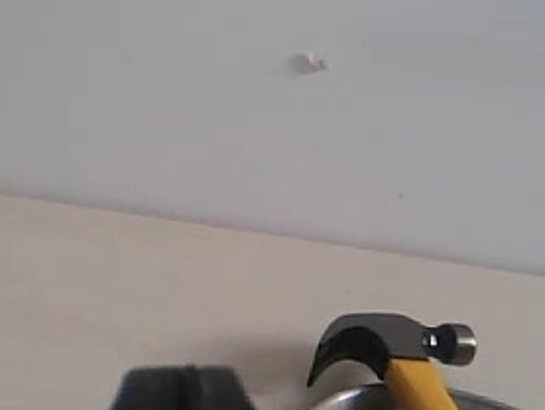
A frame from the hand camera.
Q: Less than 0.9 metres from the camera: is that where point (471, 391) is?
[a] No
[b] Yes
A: [b]
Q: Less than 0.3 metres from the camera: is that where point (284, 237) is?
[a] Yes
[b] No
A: [b]
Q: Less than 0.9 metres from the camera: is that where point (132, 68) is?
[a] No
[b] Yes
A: [b]
